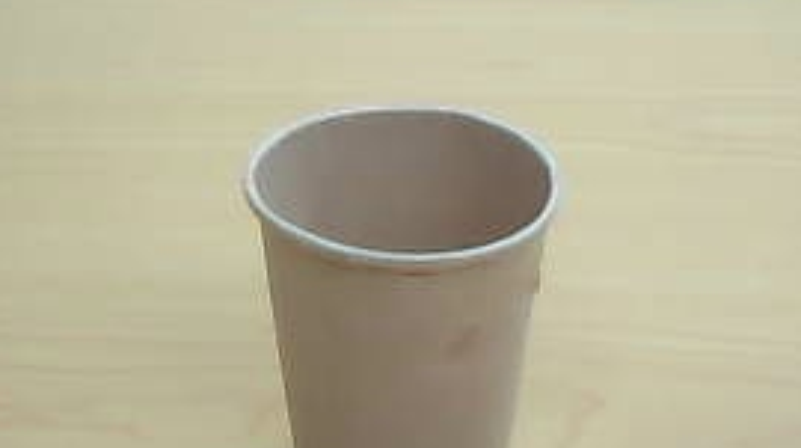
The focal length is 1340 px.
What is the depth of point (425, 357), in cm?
29.3
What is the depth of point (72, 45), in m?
0.618
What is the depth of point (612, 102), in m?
0.571
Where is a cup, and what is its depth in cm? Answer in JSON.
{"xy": [401, 327], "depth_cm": 28.7}
